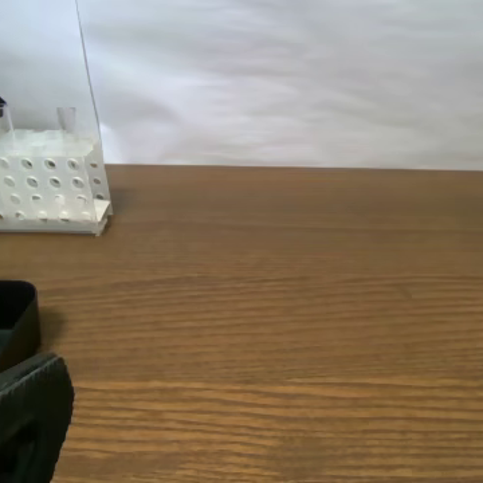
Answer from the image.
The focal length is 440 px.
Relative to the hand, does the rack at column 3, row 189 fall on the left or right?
left
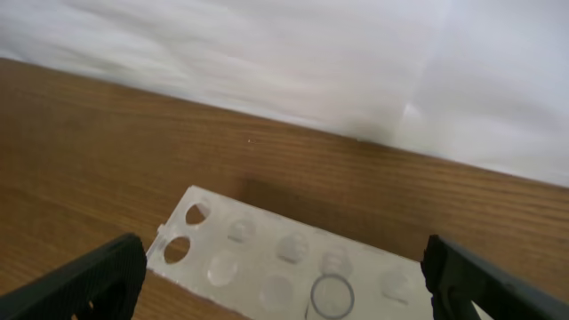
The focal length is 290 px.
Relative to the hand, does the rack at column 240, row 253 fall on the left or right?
left
